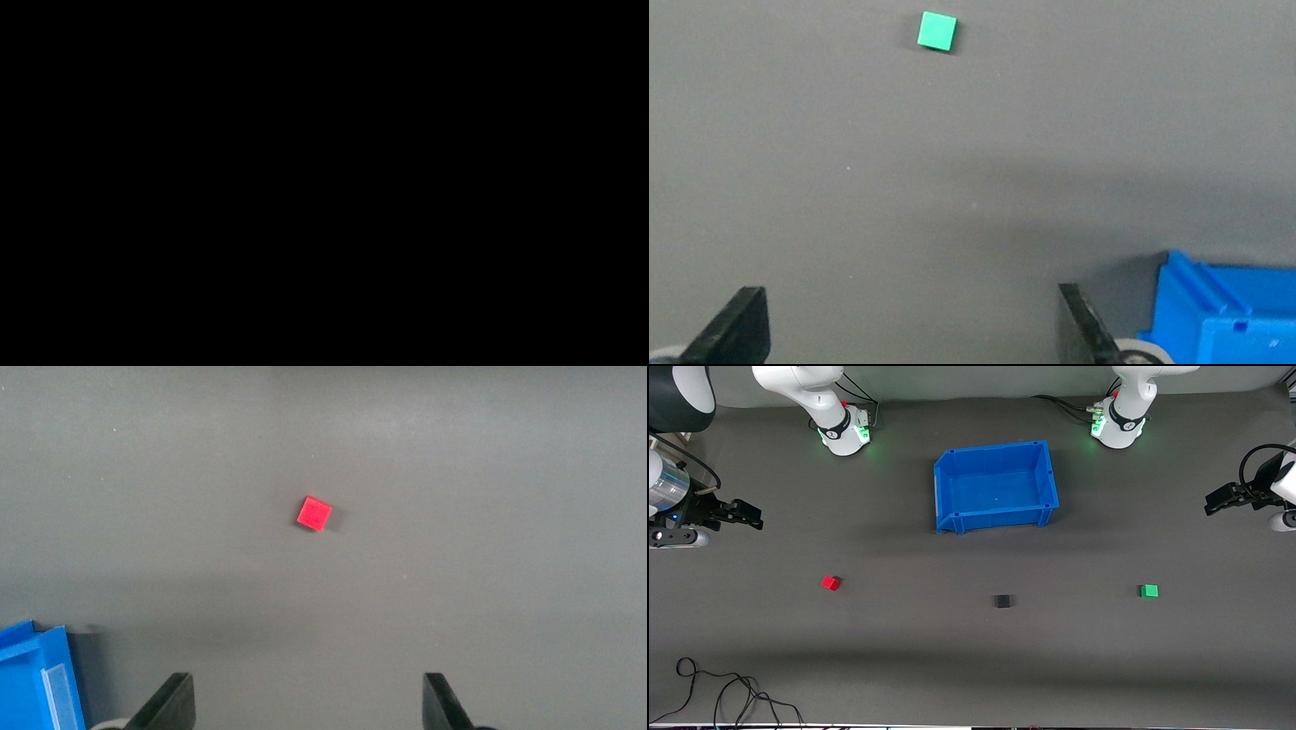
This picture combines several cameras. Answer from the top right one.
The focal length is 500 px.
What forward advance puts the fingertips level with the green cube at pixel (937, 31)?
38.0 centimetres
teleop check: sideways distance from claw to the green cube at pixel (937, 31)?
0.2 centimetres right
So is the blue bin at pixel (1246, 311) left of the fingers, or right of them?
right
